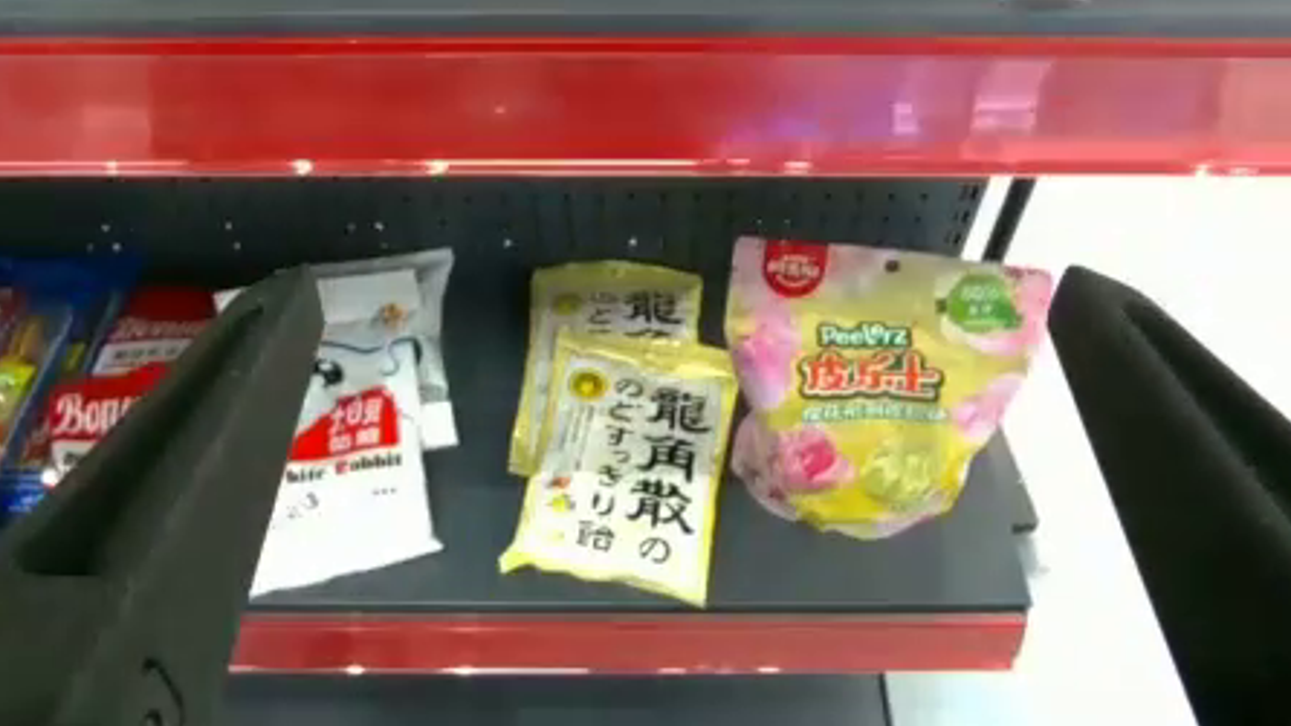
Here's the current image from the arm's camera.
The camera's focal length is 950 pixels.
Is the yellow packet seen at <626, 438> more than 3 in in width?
Yep.
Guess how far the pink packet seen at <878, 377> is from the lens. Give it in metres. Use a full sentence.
The distance from the camera to the pink packet seen at <878, 377> is 0.546 m.
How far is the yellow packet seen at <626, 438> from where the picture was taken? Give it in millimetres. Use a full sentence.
The z-distance from the camera to the yellow packet seen at <626, 438> is 638 mm.
